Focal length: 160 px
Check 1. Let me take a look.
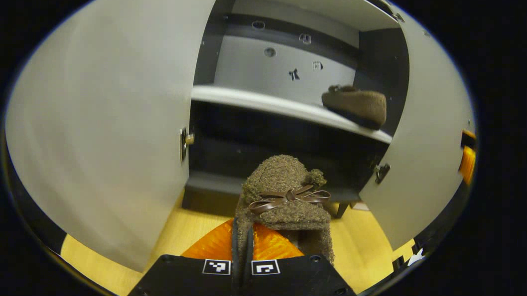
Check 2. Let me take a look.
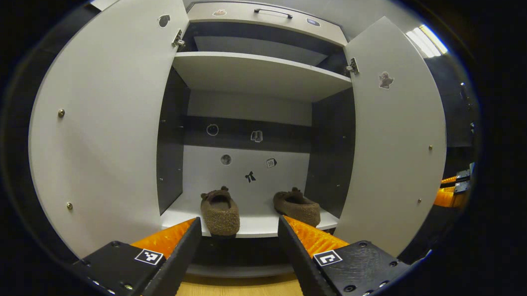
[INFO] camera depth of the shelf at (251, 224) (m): 0.357
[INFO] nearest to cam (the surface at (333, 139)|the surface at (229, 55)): surface at (229, 55)
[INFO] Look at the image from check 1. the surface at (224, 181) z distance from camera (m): 0.303
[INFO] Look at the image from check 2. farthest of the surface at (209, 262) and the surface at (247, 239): surface at (247, 239)
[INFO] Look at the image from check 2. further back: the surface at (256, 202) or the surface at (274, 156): surface at (274, 156)
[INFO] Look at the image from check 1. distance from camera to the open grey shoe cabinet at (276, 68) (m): 0.466
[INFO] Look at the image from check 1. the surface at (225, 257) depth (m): 0.070
